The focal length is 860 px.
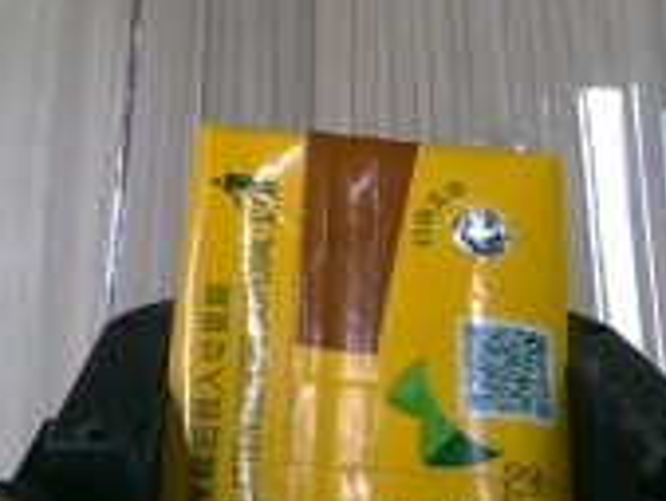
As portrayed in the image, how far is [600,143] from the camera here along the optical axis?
225 mm

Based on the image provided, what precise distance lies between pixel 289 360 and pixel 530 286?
2.2cm

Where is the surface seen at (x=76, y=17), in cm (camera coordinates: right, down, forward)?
(-7.0, -6.3, 23.2)

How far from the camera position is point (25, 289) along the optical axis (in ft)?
0.68

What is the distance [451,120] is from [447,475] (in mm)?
165

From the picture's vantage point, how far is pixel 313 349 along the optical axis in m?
0.07

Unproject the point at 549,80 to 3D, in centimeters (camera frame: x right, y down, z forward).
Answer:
(5.6, -4.4, 23.1)

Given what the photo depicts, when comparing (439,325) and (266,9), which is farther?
(266,9)

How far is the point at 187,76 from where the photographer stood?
8.96 inches

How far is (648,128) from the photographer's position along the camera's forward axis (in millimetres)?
227

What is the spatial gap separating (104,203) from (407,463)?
162 mm

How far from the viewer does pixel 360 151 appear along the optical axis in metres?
0.08

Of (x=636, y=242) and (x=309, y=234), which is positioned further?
(x=636, y=242)

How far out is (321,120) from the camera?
0.23 meters

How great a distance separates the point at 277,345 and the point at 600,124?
17.5cm

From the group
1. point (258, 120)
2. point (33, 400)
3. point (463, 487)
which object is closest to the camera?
point (463, 487)

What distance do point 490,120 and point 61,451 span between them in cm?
17.9

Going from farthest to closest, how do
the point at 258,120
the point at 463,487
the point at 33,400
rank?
the point at 258,120
the point at 33,400
the point at 463,487

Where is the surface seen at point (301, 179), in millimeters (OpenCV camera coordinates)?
(-3, -6, 79)

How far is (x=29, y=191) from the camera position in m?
0.22

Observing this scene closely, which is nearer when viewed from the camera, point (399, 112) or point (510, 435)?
point (510, 435)

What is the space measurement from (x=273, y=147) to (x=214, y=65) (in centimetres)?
15.6

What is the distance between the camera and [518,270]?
0.251 feet
